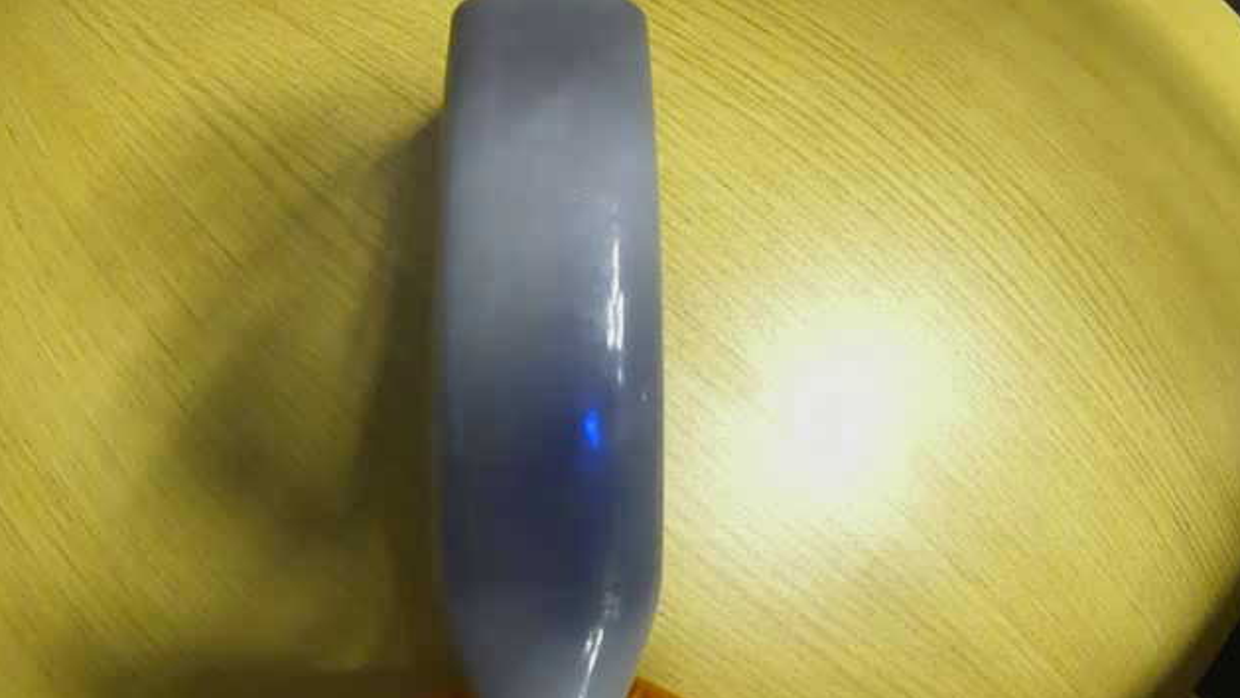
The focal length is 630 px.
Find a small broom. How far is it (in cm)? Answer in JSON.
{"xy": [552, 338], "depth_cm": 9.3}
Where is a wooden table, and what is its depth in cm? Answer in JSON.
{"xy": [85, 318], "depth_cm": 14.8}
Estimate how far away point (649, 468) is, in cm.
9.8
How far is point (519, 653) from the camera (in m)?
0.091
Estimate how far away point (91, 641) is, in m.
0.146
